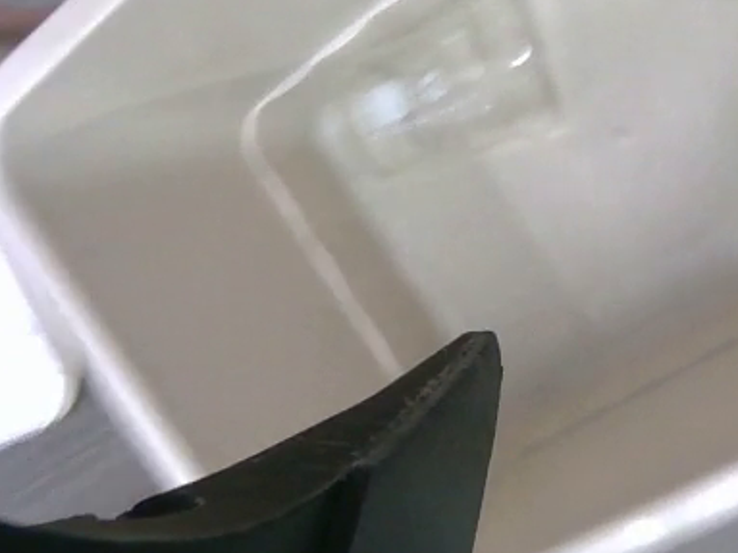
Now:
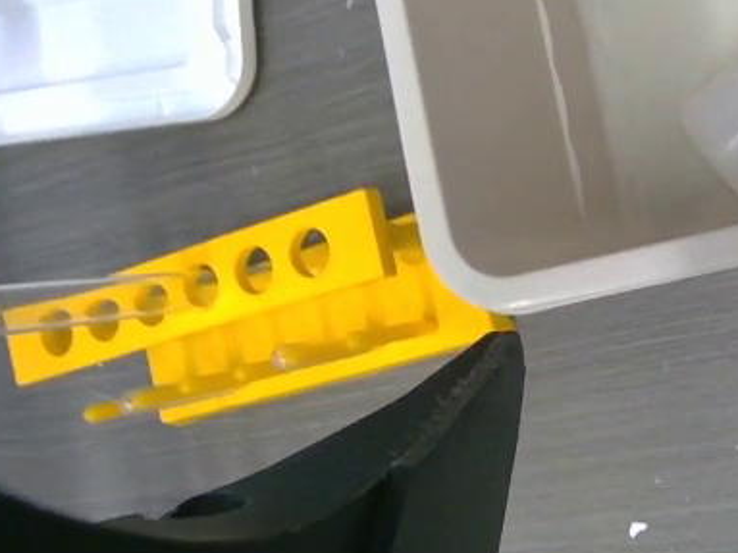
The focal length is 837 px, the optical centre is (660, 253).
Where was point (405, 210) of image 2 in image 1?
hidden
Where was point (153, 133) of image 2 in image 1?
[6, 444]
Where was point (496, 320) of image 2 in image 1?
hidden
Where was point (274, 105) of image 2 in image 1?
hidden
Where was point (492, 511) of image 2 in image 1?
on the gripper
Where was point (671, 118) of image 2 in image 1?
[499, 297]
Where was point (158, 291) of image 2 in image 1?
out of view
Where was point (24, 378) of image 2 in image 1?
out of view
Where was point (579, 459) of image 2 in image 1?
out of view
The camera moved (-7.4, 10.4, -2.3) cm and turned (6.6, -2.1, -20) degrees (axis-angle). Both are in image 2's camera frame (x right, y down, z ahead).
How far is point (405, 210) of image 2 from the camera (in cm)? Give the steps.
Same point in image 1: hidden, so can't triangulate
Depth by eye ≈ 44.9 cm
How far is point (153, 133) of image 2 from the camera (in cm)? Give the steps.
Same point in image 1: (6, 444)
Lens distortion: too large to triangulate
Depth by eye ≈ 50.2 cm
